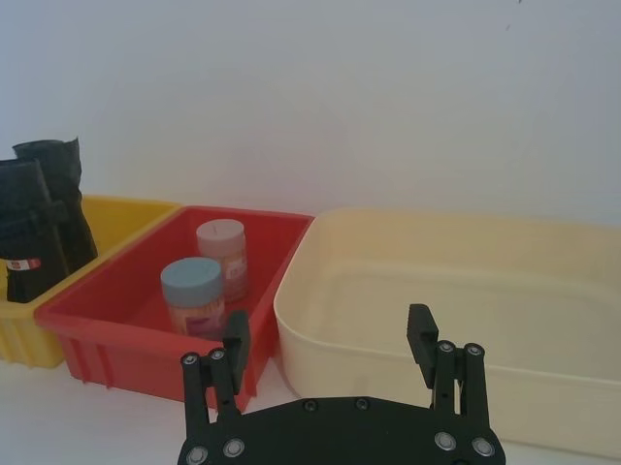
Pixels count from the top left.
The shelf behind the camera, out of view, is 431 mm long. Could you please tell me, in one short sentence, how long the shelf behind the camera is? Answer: The shelf behind the camera is 431 mm long.
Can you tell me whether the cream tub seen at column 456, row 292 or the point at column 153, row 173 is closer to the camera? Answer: cream tub seen at column 456, row 292
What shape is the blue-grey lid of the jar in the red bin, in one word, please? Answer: Round
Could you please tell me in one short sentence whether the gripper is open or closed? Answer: The gripper is open.
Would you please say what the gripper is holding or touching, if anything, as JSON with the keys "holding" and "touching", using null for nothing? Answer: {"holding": null, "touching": null}
